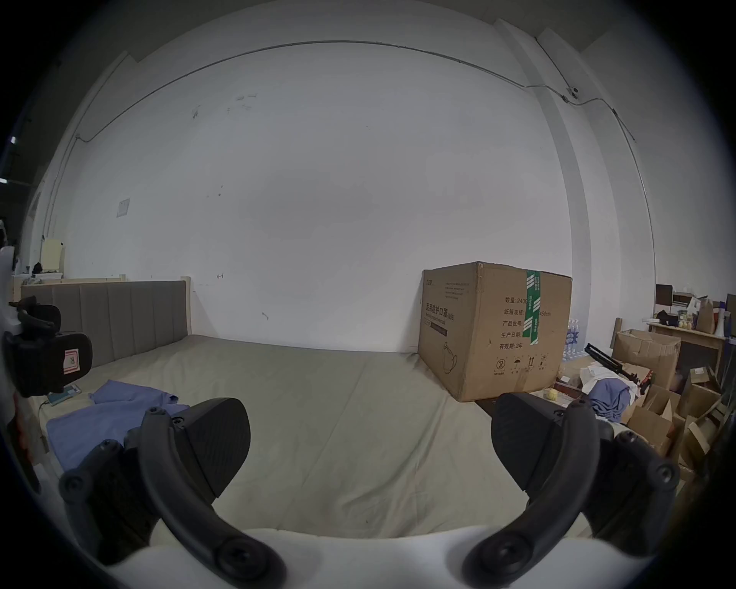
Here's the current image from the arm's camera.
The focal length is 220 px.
**What distance is there between pixel (480, 185) and pixel (253, 127)?
A. 2.58 metres B. 1.06 metres C. 0.68 metres D. 1.65 metres**
D

**Can you tell how far pixel (442, 126) is from the camera?
A. 1.19 metres B. 0.79 metres**
A

**What's the distance from my viewpoint to pixel (480, 185)?
A. 0.70 metres B. 1.23 metres**
B

**What's the range from the camera to pixel (420, 234)?
A. 0.87 metres B. 1.24 metres C. 2.53 metres D. 1.77 metres**
B

